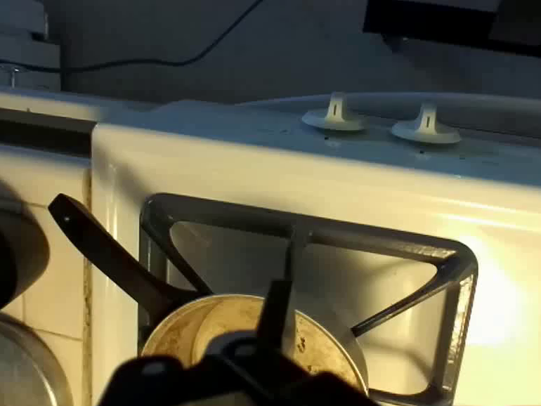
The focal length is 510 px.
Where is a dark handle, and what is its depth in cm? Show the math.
Location: (156, 296)
Opposite edges: (48, 208), (175, 307)
Apparent size = sqrt((175 - 48)**2 + (307 - 208)**2) = 161 px
Real size ~ 10.4 cm
Distance = focal length * real size / apparent size = 510 * 10.4 / 161 = 32.9 cm
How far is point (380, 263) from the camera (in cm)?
41.1
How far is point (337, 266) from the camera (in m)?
0.420
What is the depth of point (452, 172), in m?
0.360
